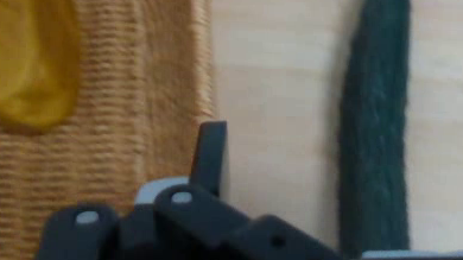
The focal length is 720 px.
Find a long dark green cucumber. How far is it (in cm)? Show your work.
Position in the image: (374, 222)
Opposite edges: (343, 84), (406, 85)
Size in pixels = sqrt((406 - 343)^2 + (85 - 84)^2) = 63 px
Real size: about 3.3 cm
Depth = focal length * real size / size in pixels = 720 * 3.3 / 63 = 37.7 cm
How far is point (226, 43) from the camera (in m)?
0.417
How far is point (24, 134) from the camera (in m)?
0.393
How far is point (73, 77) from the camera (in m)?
0.383
